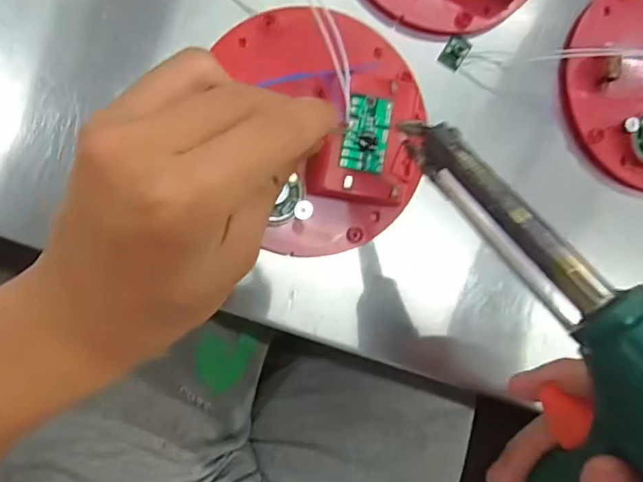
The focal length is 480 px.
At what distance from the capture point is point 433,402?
0.411 metres

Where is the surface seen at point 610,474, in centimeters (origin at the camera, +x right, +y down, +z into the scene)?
(9.4, 7.7, 16.7)

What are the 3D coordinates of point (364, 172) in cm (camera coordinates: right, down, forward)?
(1.9, -3.2, 23.6)

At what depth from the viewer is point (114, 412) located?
32.5 cm

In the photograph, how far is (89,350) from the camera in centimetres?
17.2

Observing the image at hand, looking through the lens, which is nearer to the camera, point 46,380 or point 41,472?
point 46,380

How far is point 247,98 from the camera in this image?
0.559 feet

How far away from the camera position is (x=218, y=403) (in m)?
0.368

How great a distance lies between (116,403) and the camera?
0.326 metres

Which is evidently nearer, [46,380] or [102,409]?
[46,380]

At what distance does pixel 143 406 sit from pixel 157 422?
1.6 centimetres

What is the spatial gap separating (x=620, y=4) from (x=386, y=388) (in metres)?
0.303

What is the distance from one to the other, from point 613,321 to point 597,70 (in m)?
0.182

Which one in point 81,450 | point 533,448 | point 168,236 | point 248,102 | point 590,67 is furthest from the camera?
point 81,450

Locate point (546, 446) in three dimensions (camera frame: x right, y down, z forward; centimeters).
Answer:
(9.6, 9.0, 21.9)

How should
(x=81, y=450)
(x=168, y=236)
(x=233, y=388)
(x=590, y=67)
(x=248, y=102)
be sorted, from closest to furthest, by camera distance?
(x=168, y=236) → (x=248, y=102) → (x=590, y=67) → (x=81, y=450) → (x=233, y=388)

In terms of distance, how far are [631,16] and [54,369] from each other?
348mm

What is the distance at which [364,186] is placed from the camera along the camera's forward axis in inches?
9.32

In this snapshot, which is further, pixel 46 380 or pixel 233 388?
pixel 233 388

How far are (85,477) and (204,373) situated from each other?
0.107m

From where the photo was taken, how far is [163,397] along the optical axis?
34.1 centimetres

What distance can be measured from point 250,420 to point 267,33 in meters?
0.329

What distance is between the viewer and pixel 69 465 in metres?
0.316
